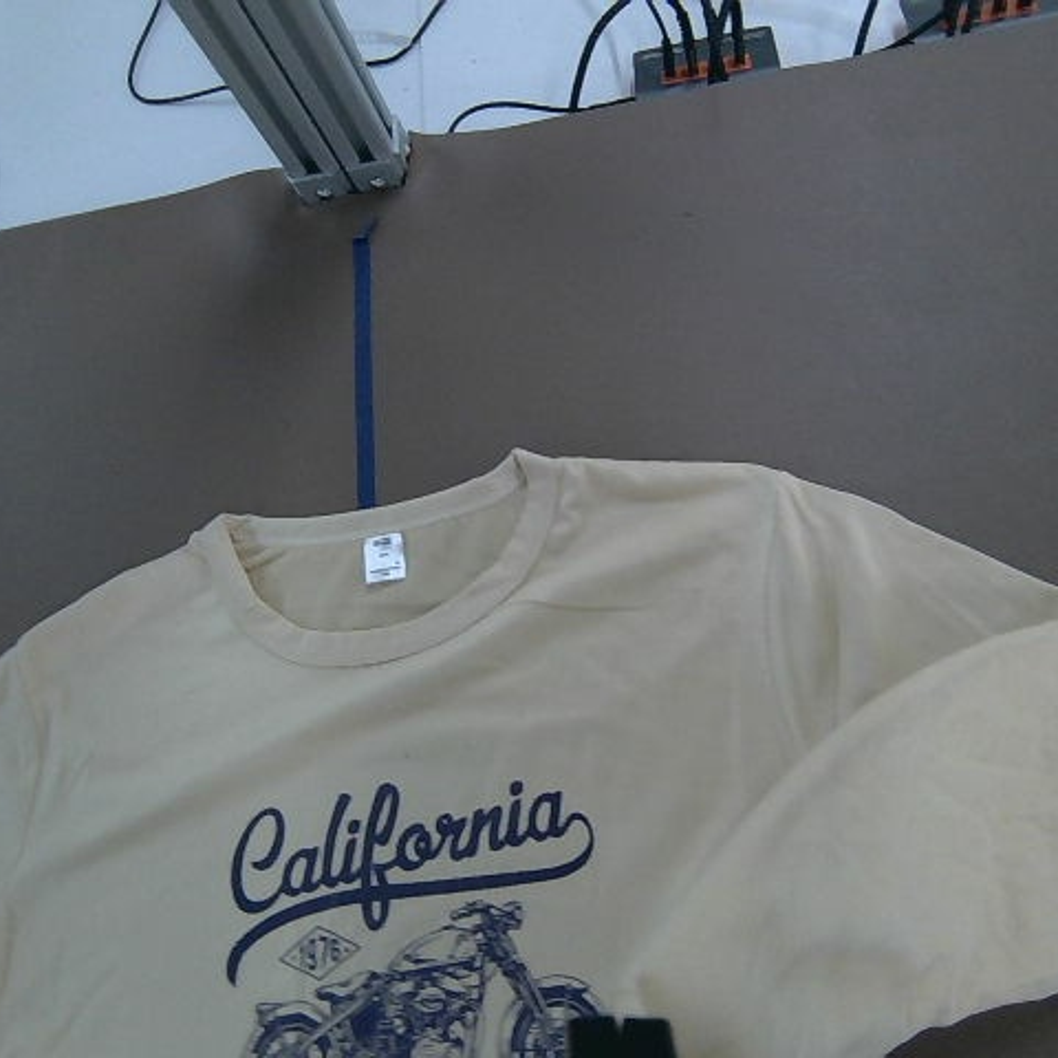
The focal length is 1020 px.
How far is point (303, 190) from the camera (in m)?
0.588
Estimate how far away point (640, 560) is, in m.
0.497
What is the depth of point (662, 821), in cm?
45.8
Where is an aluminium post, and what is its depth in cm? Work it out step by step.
Position in the image: (298, 100)
Endpoints: (249, 115), (353, 44)
Apparent size = sqrt((353 - 249)^2 + (115 - 44)^2) = 126 px
Physical size ≈ 6.7 cm
Distance = focal length * physical size / apparent size = 1020 * 6.7 / 126 = 54.2 cm
